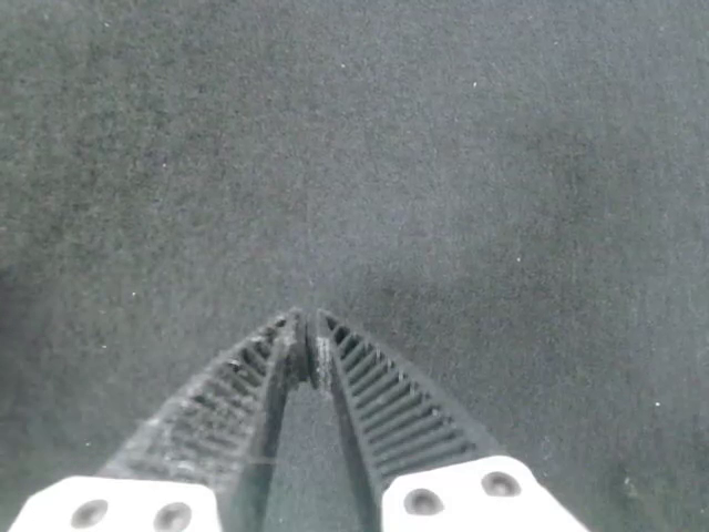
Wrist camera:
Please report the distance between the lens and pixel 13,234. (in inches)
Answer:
The depth is 6 inches.
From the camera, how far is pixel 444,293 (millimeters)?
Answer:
Roughly 179 millimeters from the viewpoint.
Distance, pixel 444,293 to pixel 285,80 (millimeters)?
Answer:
It's about 97 millimeters.
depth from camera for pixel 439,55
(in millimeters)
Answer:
201 millimeters from the camera.
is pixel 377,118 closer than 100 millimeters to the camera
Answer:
no
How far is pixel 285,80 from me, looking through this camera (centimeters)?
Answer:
It's roughly 18 centimeters from the lens.
